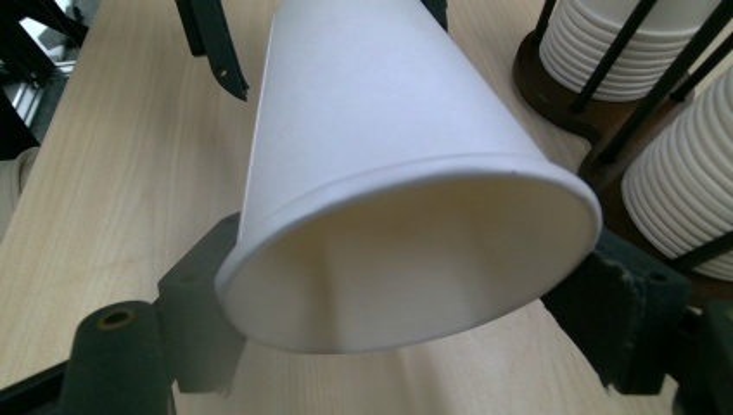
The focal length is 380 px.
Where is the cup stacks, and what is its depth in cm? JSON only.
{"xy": [664, 173], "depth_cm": 16.3}
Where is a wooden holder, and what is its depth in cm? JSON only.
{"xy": [541, 82], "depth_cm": 23.5}
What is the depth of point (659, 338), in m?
0.068
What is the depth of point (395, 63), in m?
0.066
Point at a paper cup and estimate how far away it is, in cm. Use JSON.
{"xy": [389, 173], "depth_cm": 4.8}
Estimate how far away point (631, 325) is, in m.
0.068
